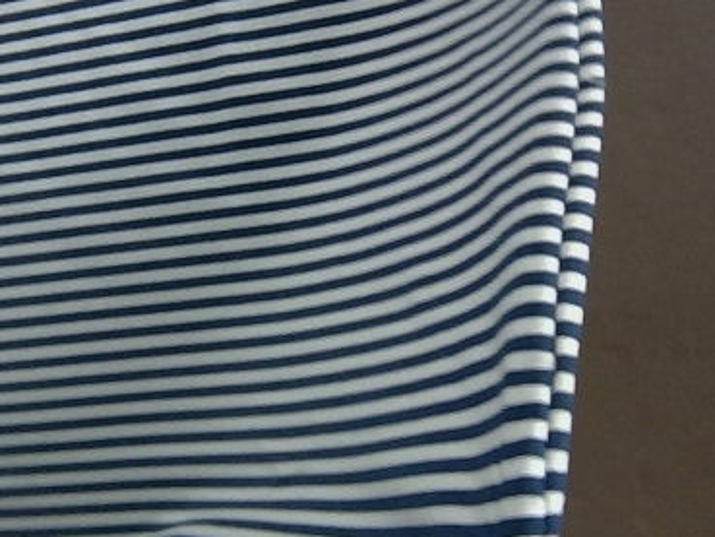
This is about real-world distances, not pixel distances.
[request] Tell me how far it is between the spot at (35,305) and the spot at (262,446). Use a full sentence.
[reply] The vector from the spot at (35,305) to the spot at (262,446) has a length of 7.5 centimeters.
[request] How far is the spot at (514,10) from where the picture was taken? Use a full sentence.
[reply] In camera coordinates, the spot at (514,10) has a depth of 22.6 centimeters.
[request] From this vantage point, how far off is the spot at (35,305)? Use a full sentence.
[reply] The z-distance from the camera to the spot at (35,305) is 25.1 centimeters.
[request] Along the viewing direction, how far away is the spot at (20,417)? Use a full sentence.
[reply] The distance between the lens and the spot at (20,417) is 24.9 centimeters.
